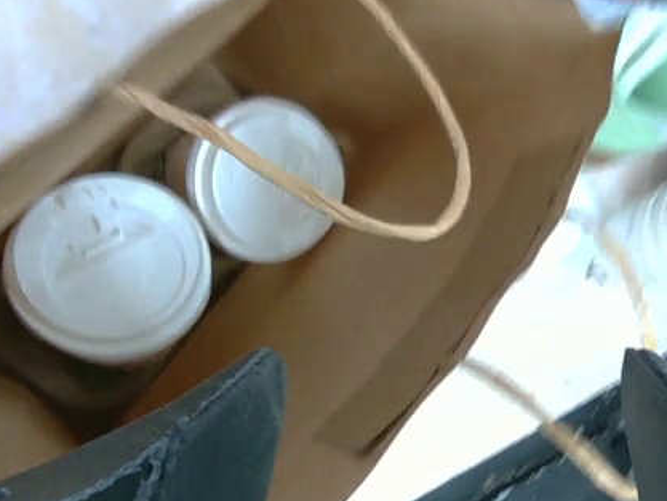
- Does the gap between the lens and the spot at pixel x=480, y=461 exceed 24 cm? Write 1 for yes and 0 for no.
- 1
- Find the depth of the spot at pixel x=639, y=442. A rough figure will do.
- 13 cm
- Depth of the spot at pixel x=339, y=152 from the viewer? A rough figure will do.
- 42 cm
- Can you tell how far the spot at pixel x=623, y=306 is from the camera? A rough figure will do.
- 64 cm
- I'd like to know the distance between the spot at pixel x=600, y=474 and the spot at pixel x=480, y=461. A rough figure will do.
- 12 cm
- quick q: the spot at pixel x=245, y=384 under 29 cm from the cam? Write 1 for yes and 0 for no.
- 1
